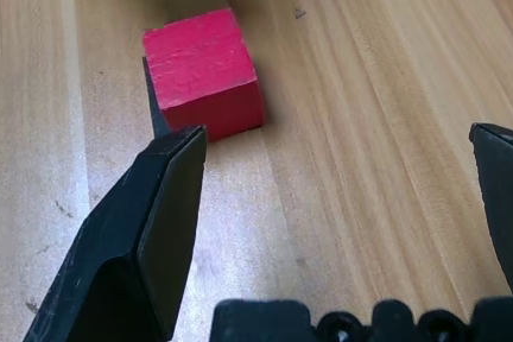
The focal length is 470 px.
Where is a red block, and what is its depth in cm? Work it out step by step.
Pixel: (197, 57)
Edge pixels: (187, 19), (221, 137)
Span in pixels = √((221 − 187)² + (137 − 19)²) = 123 px
Actual span ≈ 5.3 cm
Depth = focal length × actual span / span in pixels = 470 × 5.3 / 123 = 20.3 cm
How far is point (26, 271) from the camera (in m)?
0.186
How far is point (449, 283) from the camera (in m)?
0.183
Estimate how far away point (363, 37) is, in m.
0.238
